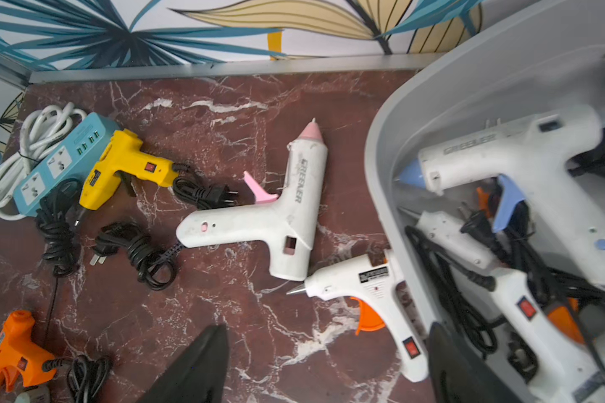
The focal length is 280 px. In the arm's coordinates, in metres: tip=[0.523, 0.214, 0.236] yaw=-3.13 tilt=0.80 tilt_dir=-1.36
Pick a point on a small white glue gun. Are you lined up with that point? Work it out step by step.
Small white glue gun: pixel (364, 283)
Spot straight below the gripper: (365, 299)
Gap right in the picture ≈ -0.001 m
Gap up in the picture ≈ 0.014 m
Picture right, in the arm's axes = (cos(yaw), sin(yaw)) = (cos(-3.13), sin(-3.13)) = (-1.000, -0.012)
Picture up, in the arm's axes = (-sin(yaw), cos(yaw)) = (0.012, -1.000)
Move = gap right × picture right + gap up × picture up = -0.001 × (-1.000, -0.012) + 0.014 × (0.012, -1.000) = (0.001, -0.014) m
Target = tip + move = (0.523, 0.214) + (0.001, -0.014) = (0.524, 0.200) m
Length of the move = √(0.001² + (-0.014)²) = 0.014 m
Lined up (within 0.02 m)? 0.014 < 0.02, so yes
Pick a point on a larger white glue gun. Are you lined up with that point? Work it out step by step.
Larger white glue gun: pixel (274, 213)
Spot straight below the gripper: (365, 299)
Gap right in the picture ≈ -0.091 m
Gap up in the picture ≈ 0.077 m
Picture right, in the arm's axes = (cos(yaw), sin(yaw)) = (cos(-3.13), sin(-3.13)) = (-1.000, -0.012)
Picture up, in the arm's axes = (-sin(yaw), cos(yaw)) = (0.012, -1.000)
Move = gap right × picture right + gap up × picture up = -0.091 × (-1.000, -0.012) + 0.077 × (0.012, -1.000) = (0.092, -0.076) m
Target = tip + move = (0.523, 0.214) + (0.092, -0.076) = (0.615, 0.138) m
Length of the move = √(0.092² + (-0.076)²) = 0.119 m
Lined up (within 0.02 m)? 0.119 ≥ 0.02, so no
